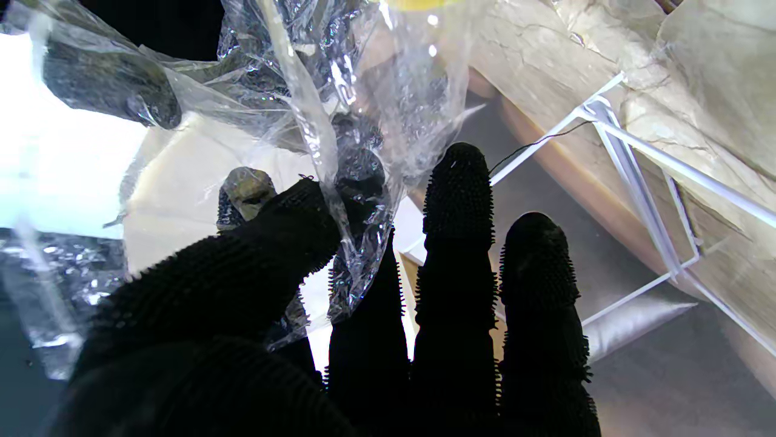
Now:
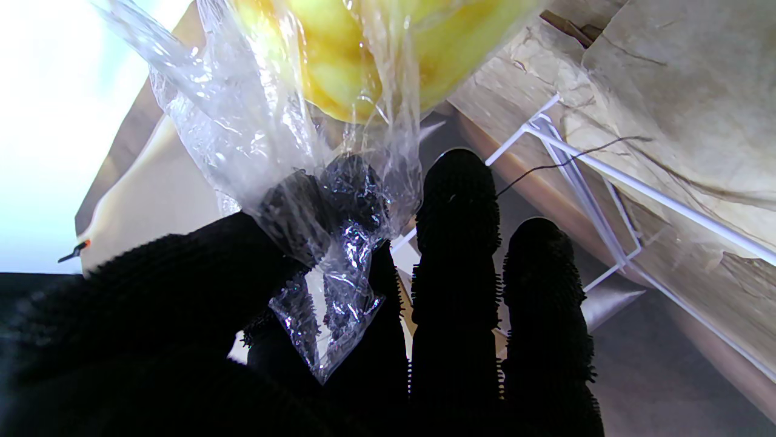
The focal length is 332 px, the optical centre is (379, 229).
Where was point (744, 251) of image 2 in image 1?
out of view
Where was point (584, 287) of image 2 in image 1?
[626, 294]
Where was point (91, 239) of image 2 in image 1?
[133, 209]
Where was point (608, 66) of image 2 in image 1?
[696, 36]
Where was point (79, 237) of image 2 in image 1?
[122, 204]
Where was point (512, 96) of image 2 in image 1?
[564, 76]
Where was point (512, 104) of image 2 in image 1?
[563, 86]
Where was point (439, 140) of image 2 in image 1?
[477, 124]
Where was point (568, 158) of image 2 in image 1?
[626, 149]
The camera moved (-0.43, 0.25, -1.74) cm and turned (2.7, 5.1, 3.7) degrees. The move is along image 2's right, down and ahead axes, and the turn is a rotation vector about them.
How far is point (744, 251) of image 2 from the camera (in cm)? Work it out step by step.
Same point in image 1: out of view, so can't triangulate
Estimated depth ≈ 14.7 cm
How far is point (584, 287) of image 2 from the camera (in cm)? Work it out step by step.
Same point in image 1: (626, 294)
Lens distortion: small
Corrected for the turn = (626, 294) rotated by (-2.7, -5.1, -3.7) degrees = (589, 292)
Shift in x = 589 - 584 = 5 px, too small to triangulate
Estimated depth ≈ 44.6 cm
